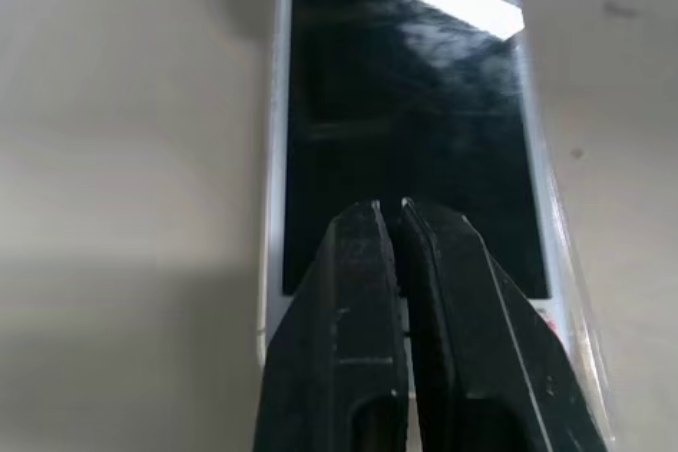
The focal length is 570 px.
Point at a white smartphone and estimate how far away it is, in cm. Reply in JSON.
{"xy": [402, 91], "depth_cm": 11.7}
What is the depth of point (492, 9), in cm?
12.8
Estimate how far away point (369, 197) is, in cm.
10.6
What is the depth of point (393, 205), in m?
0.105
